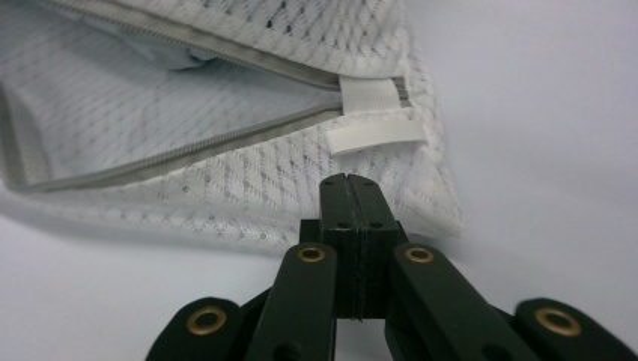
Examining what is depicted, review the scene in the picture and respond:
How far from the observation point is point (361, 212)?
82 millimetres

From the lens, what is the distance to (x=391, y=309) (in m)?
0.076

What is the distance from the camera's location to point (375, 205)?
8.4cm

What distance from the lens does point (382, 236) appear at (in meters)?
0.076

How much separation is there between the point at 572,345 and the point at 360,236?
41 millimetres

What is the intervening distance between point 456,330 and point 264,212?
7.7cm

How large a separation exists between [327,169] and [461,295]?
0.076 m

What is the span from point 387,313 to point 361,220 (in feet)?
0.075

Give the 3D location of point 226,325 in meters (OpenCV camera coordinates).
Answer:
(-0.015, 0.024, 0.054)

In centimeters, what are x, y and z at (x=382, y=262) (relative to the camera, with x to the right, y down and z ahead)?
(1.5, 1.9, 7.7)

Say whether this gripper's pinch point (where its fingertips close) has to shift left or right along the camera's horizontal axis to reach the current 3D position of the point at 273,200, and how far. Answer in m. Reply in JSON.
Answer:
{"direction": "left", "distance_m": 0.025}

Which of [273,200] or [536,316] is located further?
[273,200]

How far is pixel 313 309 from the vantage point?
2.16 inches

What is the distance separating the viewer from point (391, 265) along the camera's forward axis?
7.1cm

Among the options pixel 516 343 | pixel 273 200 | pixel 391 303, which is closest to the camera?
pixel 516 343

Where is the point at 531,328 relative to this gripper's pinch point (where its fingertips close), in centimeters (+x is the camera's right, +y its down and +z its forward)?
(2.7, 1.8, -5.9)

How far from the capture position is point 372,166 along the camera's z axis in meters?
0.130

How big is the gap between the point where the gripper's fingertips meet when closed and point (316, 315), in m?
0.062

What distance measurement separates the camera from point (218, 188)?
0.378ft

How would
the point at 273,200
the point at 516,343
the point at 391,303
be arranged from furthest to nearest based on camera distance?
the point at 273,200 > the point at 391,303 > the point at 516,343

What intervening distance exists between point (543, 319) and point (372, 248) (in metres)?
0.034

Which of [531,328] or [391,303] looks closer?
[531,328]

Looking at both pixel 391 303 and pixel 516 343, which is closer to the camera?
pixel 516 343

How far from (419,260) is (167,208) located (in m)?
0.089

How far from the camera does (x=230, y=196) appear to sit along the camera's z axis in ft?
0.377

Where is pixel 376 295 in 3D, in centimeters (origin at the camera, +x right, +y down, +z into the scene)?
(1.4, 2.8, 7.8)
